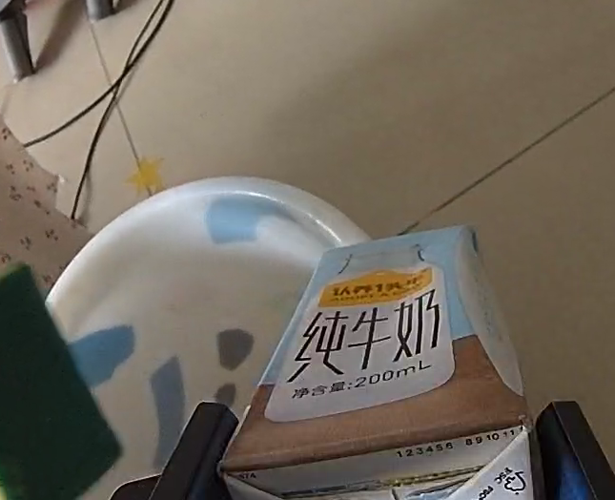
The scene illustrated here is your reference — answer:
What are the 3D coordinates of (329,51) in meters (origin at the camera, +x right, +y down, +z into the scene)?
(0.020, -0.200, 0.655)

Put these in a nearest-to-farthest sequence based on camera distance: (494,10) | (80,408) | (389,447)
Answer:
1. (389,447)
2. (80,408)
3. (494,10)

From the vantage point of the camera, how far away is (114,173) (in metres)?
0.706

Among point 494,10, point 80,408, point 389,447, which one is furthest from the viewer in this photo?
point 494,10

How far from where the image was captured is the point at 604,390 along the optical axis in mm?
428

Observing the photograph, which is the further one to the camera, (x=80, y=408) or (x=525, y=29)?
(x=525, y=29)

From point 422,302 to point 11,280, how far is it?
152 mm

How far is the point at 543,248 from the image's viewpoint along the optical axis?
1.600 ft

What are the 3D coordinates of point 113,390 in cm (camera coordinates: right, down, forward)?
(-9.5, 6.8, 31.1)

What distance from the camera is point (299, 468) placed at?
9.9 cm

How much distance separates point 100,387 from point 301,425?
22.7 centimetres

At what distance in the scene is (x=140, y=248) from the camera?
29.7cm

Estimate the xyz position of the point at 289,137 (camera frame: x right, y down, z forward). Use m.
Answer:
(-0.018, -0.106, 0.630)

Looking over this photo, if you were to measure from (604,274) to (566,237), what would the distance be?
0.042 m

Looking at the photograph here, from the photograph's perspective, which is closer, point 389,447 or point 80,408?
point 389,447

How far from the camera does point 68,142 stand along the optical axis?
0.763 meters

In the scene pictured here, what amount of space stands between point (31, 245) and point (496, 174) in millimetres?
366

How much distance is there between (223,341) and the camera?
325 millimetres

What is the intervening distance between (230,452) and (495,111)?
50.5 cm

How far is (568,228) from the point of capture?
0.485 metres

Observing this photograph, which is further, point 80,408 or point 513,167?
point 513,167

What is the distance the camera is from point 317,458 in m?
0.098
